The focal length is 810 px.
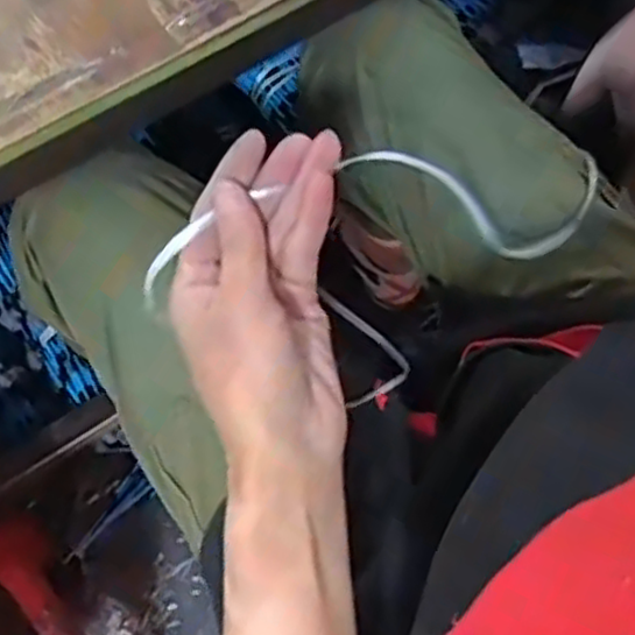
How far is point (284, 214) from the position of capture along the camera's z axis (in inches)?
14.10

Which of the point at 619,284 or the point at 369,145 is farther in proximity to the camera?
the point at 369,145

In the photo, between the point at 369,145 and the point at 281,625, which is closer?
the point at 281,625

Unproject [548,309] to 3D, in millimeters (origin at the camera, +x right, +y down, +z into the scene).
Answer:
(148, -7, 520)

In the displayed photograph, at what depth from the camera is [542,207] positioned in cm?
51.6

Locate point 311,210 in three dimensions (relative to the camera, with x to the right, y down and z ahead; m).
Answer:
(-0.003, -0.048, 0.353)

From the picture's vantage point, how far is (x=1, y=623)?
109.8 centimetres

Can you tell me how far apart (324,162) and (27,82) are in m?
0.212

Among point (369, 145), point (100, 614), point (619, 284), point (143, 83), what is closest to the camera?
point (143, 83)

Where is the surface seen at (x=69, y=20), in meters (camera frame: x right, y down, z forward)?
(-0.149, -0.179, 0.468)

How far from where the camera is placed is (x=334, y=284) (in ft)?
3.410

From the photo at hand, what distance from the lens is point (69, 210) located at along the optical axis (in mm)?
502

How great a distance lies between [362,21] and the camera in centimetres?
52.2

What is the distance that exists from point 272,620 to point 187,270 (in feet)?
0.483

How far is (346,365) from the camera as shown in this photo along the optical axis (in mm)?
654

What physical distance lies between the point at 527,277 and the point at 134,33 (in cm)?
29.2

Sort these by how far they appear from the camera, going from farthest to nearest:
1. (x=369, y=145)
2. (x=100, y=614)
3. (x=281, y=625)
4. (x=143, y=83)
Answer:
(x=100, y=614) → (x=369, y=145) → (x=143, y=83) → (x=281, y=625)

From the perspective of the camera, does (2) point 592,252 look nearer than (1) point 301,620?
No

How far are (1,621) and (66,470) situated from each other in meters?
0.201

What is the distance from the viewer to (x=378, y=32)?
0.528 metres

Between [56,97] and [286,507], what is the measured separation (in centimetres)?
26.8

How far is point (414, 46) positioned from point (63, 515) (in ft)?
2.812

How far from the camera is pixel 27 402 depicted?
111.9cm
